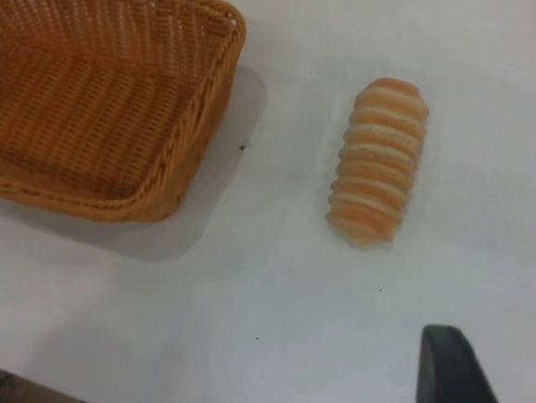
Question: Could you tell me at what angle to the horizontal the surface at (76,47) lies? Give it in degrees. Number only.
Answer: 71

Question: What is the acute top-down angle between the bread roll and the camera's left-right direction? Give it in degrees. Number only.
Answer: 73

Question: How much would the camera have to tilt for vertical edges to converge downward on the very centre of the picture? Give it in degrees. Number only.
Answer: 27

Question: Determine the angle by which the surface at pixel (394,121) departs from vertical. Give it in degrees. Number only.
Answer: 78

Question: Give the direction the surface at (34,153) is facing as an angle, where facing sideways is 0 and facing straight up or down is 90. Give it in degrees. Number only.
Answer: 88

